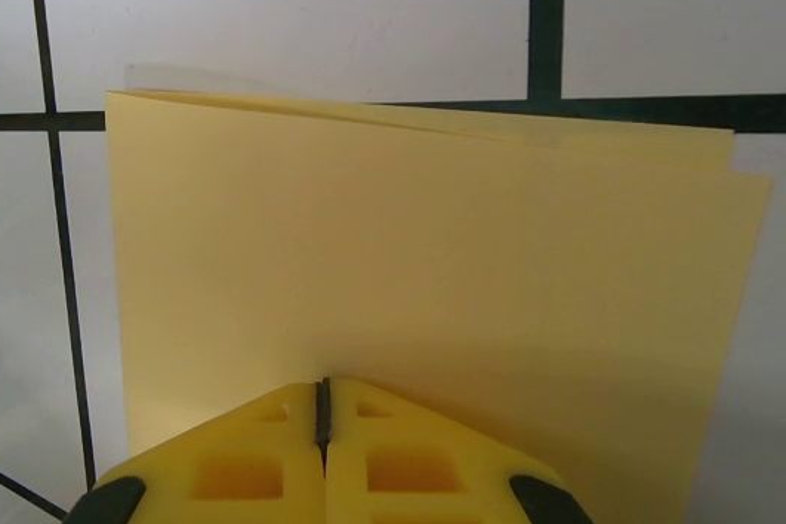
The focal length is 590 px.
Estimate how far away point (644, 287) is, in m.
0.067
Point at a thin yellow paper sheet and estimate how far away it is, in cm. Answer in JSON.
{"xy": [543, 293], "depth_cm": 7.3}
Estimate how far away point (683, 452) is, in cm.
6.8
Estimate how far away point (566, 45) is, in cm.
6.8
